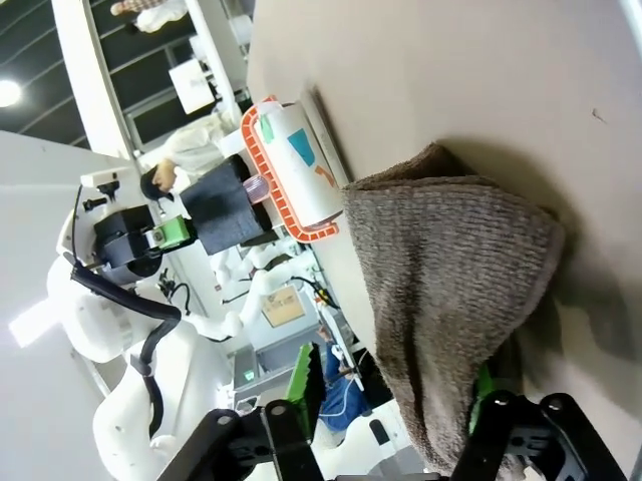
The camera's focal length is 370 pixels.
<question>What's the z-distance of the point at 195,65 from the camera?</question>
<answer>around 431.1 cm</answer>
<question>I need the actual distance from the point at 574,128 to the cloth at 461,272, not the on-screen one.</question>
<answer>around 5.5 cm</answer>
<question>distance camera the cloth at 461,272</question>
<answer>around 10.4 cm</answer>
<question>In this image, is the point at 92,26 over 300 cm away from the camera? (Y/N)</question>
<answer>Y</answer>
